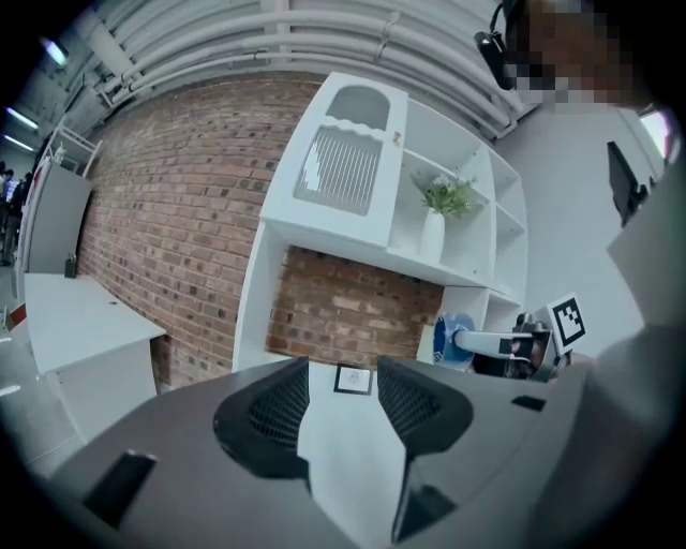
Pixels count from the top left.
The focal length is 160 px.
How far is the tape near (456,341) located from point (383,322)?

52.3 cm

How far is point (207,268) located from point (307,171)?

62.8 cm

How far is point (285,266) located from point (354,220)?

41.1 cm

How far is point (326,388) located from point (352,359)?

18.2 cm

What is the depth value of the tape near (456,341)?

20.2 cm

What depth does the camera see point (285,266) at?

66.0 cm

